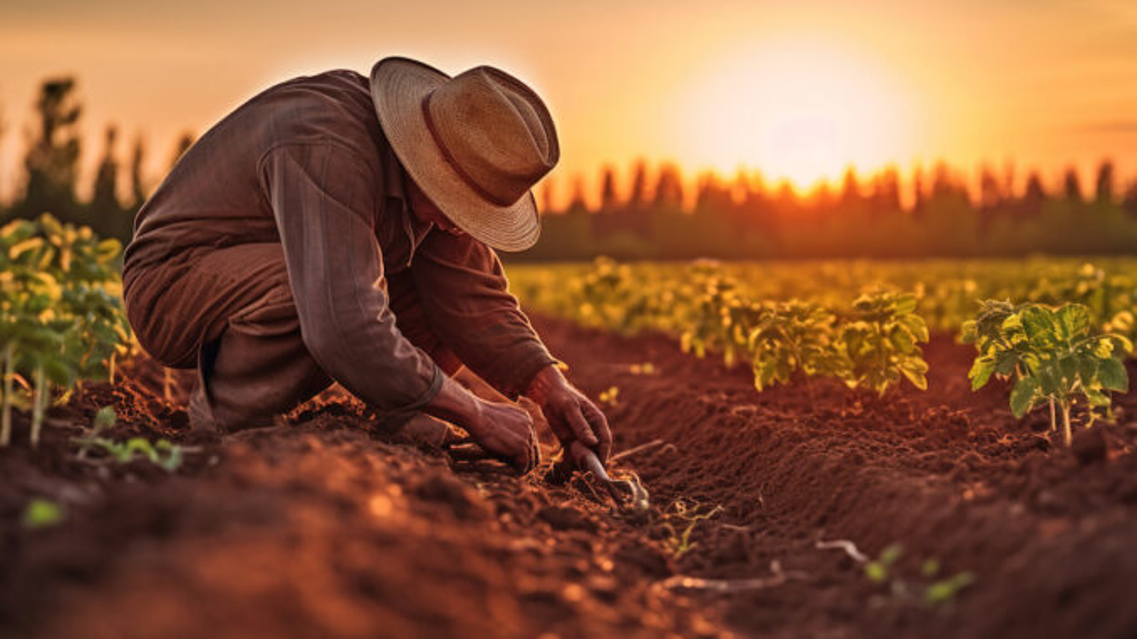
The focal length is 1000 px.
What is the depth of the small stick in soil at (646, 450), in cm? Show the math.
Edges: (612, 458), (670, 442)
Real size ≈ 26.9 cm
Size in pixels = √((670 - 612)² + (458 - 442)²) = 60 px
Depth = focal length × real size / size in pixels = 1000 × 26.9 / 60 = 448.3 cm
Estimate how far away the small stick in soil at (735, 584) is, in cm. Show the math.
Edges: (660, 585), (807, 576)
Real size ≈ 36.3 cm
Size in pixels = √((807 - 660)² + (585 - 576)²) = 147 px
Depth = focal length × real size / size in pixels = 1000 × 36.3 / 147 = 246.9 cm
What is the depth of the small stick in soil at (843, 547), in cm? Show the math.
Edges: (816, 541), (869, 560)
Real size ≈ 14.7 cm
Size in pixels = √((869 - 816)² + (560 - 541)²) = 56 px
Depth = focal length × real size / size in pixels = 1000 × 14.7 / 56 = 262.5 cm
